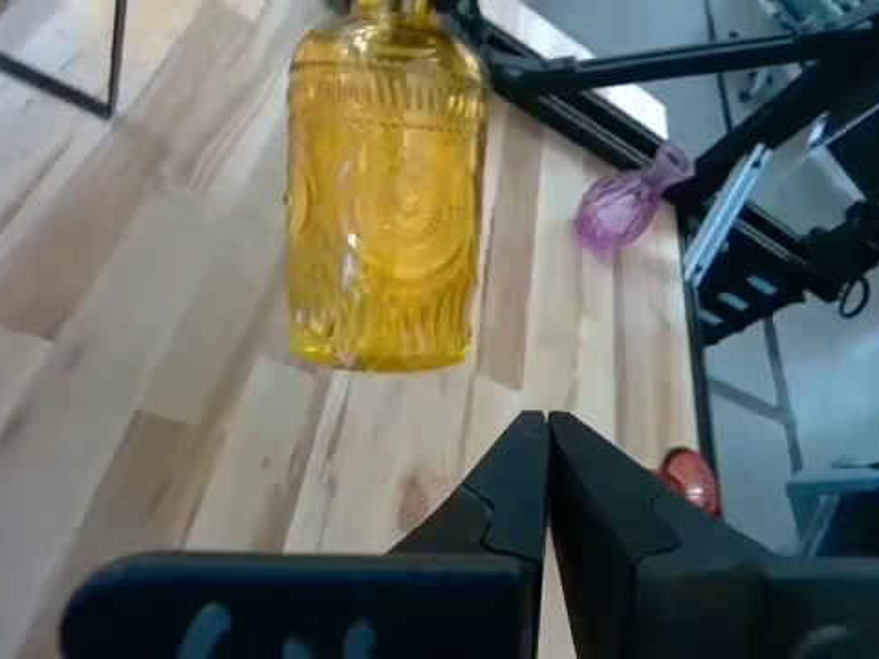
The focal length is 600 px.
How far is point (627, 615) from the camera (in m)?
0.06
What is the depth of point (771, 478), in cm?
207.8
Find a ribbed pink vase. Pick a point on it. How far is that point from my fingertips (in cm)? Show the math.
Where the fingertips would meet: pixel (553, 438), depth ~ 11.0 cm
Ribbed pink vase: pixel (623, 198), depth ~ 51.2 cm
Forward = object depth - fingertip depth = 51.2 - 11.0 = 40.2 cm
Right of the fingertips ~ 9.8 cm
Down from the fingertips ~ -13.7 cm
Distance = sqrt(forward**2 + right**2 + down**2) = sqrt(40.2**2 + 9.8**2 + (-13.7)**2) = 43.6 cm
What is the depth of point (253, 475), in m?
0.30
